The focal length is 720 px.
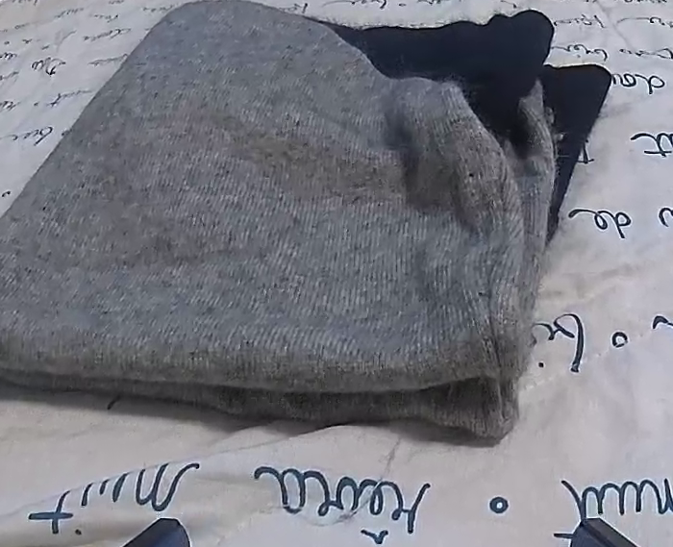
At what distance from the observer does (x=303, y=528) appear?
0.163 meters

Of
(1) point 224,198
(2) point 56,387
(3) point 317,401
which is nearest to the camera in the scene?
(3) point 317,401

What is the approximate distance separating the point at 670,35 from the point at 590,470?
368 millimetres

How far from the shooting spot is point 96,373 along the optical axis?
0.203 m

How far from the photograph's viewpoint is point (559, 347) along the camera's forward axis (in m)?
0.206

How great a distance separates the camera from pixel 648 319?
8.25 inches

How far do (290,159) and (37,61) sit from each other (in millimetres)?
388

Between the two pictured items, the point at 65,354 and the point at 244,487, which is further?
the point at 65,354

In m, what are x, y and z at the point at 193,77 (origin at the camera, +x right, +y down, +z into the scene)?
(-0.060, -0.083, 0.290)

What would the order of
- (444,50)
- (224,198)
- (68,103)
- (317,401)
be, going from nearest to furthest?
(317,401) < (224,198) < (444,50) < (68,103)

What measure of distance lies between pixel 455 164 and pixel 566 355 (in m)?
0.069

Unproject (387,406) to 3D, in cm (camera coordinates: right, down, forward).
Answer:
(1.3, 3.5, 18.6)

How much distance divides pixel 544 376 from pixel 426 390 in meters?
0.039

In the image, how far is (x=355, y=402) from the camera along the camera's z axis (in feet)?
0.619

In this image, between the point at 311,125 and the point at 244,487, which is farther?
the point at 311,125

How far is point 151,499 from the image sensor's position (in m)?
0.164

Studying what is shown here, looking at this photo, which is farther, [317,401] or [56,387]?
[56,387]

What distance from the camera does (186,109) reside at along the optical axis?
27.7 centimetres

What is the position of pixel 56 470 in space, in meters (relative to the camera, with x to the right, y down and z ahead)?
(-0.082, 0.055, 0.191)

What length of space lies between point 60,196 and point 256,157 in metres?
0.076

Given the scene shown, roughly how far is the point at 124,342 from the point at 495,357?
0.104 metres

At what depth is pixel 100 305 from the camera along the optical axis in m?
0.222

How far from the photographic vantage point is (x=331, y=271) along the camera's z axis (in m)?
0.223
